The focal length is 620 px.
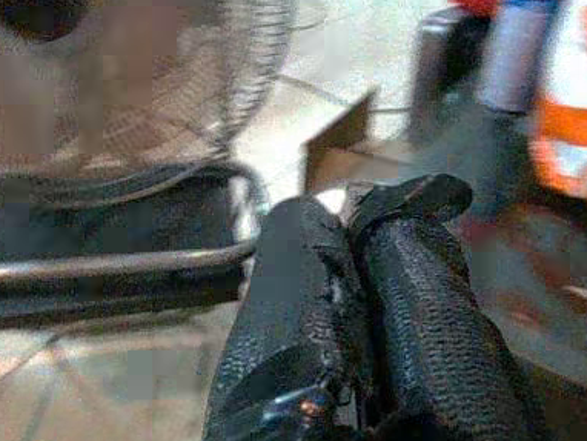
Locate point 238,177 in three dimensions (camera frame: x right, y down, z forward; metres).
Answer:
(-0.074, -0.059, 0.841)

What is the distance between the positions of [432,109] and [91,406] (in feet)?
2.79

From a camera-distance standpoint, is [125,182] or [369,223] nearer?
[369,223]

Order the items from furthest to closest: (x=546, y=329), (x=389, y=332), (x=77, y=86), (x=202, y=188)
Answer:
1. (x=202, y=188)
2. (x=77, y=86)
3. (x=546, y=329)
4. (x=389, y=332)

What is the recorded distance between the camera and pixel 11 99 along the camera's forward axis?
599 mm

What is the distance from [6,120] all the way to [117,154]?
11.8 centimetres

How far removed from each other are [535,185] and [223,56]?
352 mm

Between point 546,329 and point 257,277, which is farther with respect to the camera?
point 546,329

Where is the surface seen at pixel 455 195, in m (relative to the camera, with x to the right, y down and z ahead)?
(0.023, -0.003, 0.086)

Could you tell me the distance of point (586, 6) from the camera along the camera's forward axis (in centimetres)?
51.1

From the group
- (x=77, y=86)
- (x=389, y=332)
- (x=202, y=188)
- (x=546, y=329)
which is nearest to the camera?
(x=389, y=332)

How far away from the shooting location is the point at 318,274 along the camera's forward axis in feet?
0.23

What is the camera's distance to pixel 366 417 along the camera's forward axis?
64mm

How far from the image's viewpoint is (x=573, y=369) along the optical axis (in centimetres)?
42.2

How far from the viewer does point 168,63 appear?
64.8cm

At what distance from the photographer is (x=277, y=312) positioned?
66mm

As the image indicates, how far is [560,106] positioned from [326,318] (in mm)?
552

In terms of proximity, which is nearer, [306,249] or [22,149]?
[306,249]

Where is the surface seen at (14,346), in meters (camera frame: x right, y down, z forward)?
(-0.482, 0.216, 1.089)

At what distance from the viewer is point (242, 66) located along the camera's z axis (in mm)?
662

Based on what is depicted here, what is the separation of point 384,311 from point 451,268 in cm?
1.1

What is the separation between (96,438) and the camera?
3.109ft
